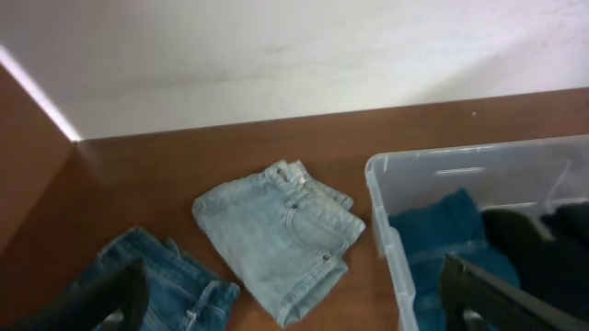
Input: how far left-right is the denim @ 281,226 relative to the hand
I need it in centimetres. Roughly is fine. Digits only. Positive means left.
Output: +2
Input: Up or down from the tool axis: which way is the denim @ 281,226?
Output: down
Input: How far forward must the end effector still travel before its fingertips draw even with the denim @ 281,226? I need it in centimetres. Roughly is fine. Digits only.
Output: 31
